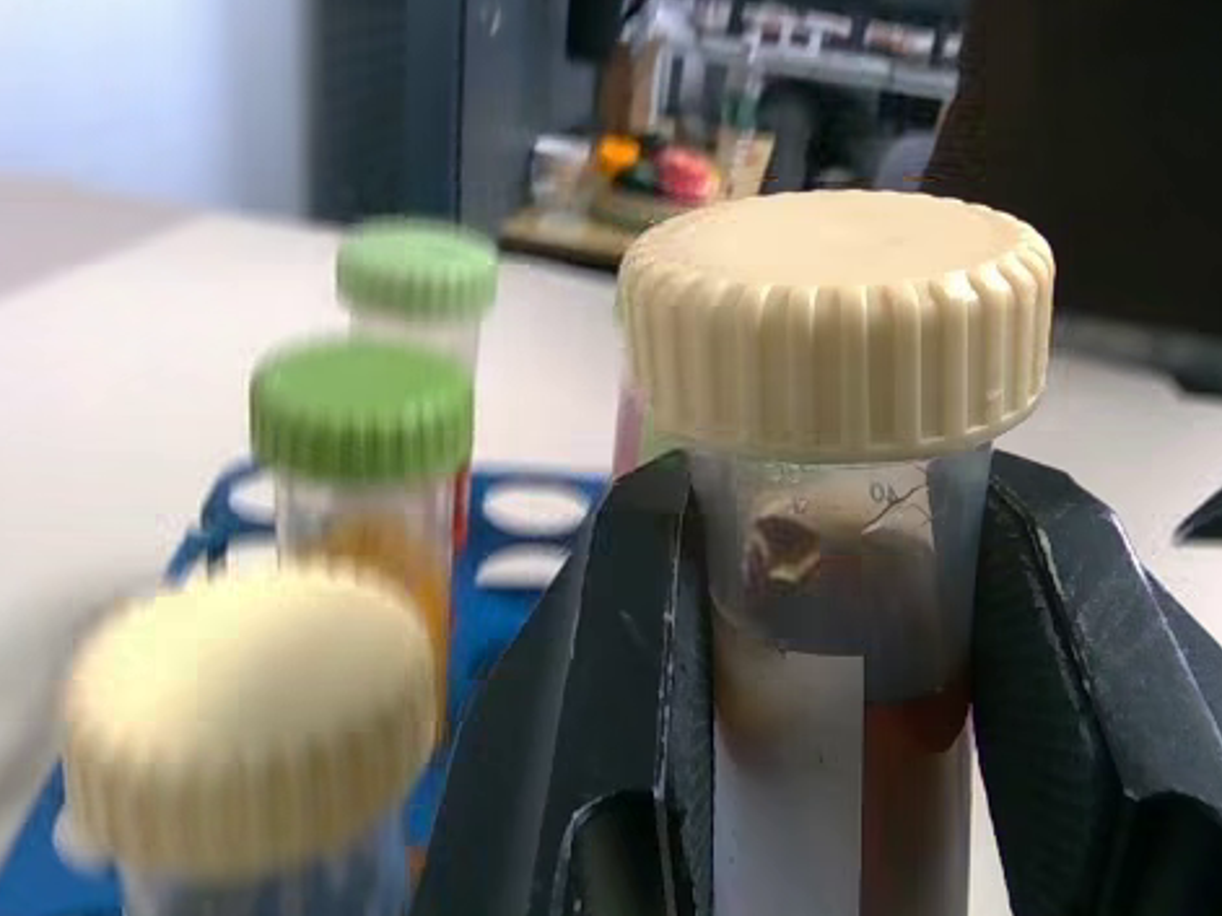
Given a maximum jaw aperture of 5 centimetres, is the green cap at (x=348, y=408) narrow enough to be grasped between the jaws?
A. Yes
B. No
A. Yes
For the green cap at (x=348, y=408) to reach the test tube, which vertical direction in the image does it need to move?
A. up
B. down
B. down
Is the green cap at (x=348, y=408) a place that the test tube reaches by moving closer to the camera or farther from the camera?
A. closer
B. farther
B. farther
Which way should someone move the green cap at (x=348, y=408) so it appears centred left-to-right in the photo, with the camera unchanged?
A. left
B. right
B. right
